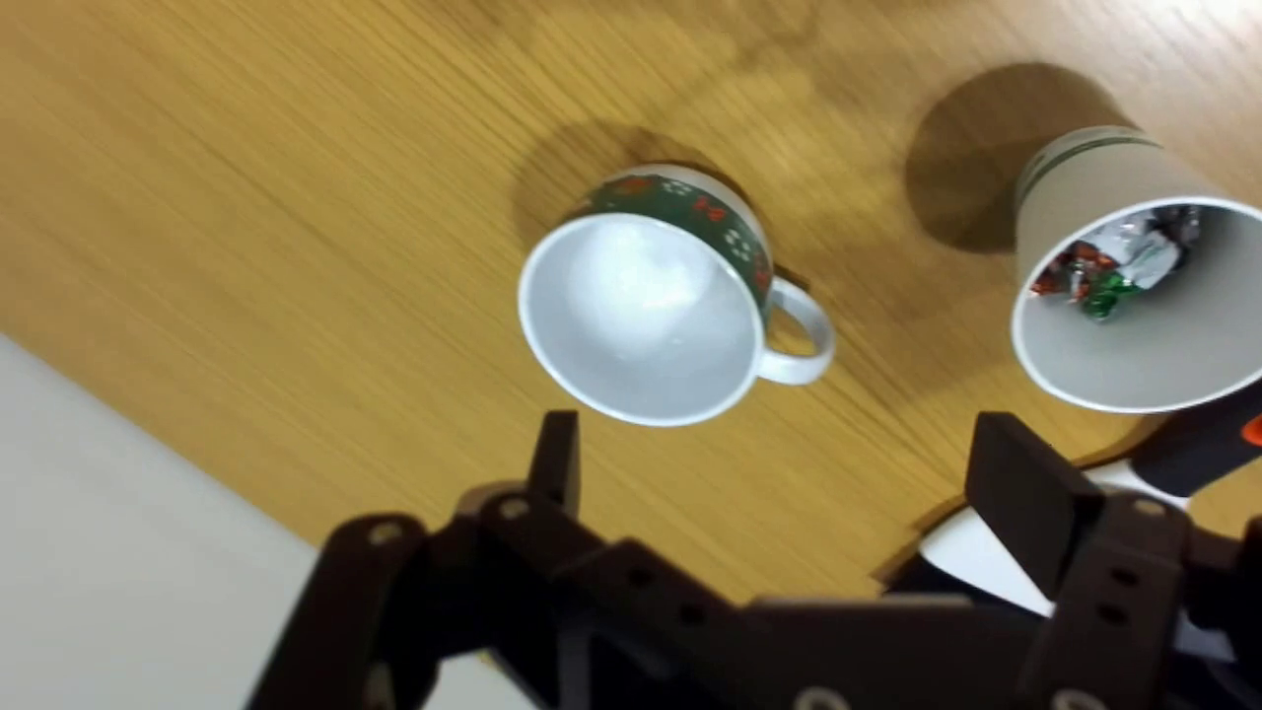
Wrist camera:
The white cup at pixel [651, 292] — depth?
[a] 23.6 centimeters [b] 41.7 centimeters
b
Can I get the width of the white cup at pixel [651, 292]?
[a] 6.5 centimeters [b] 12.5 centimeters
b
